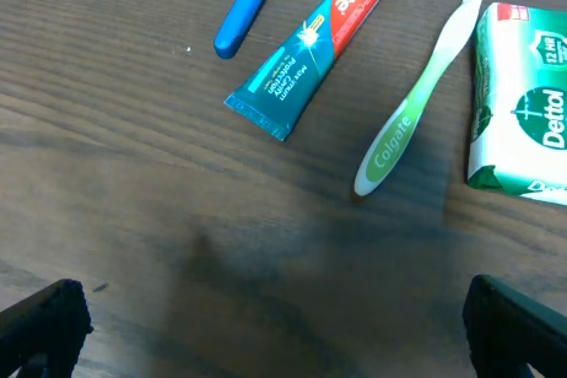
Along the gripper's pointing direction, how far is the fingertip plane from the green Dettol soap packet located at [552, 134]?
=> 6.9 cm
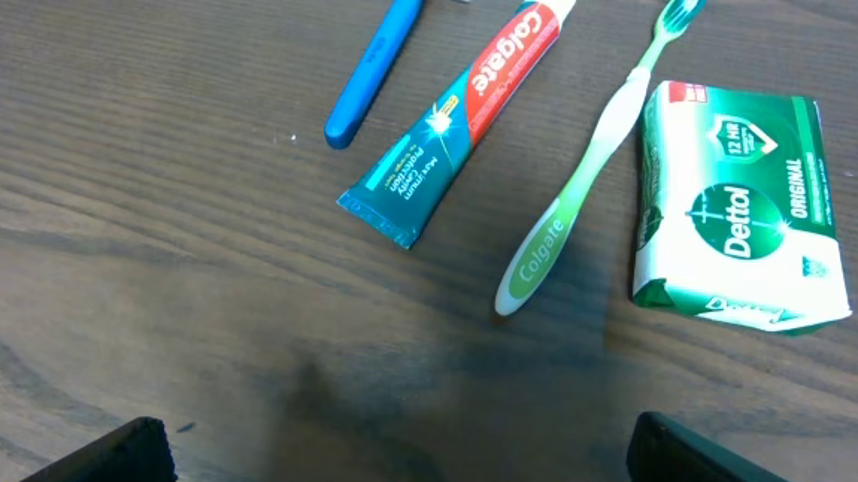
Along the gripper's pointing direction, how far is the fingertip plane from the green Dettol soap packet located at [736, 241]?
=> 6.9 cm
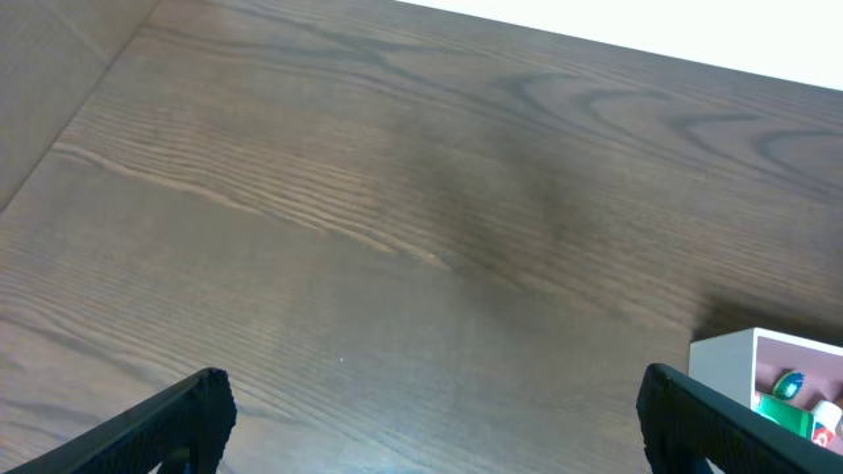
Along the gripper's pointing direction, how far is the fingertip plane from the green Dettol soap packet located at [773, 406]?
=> 18.8 cm
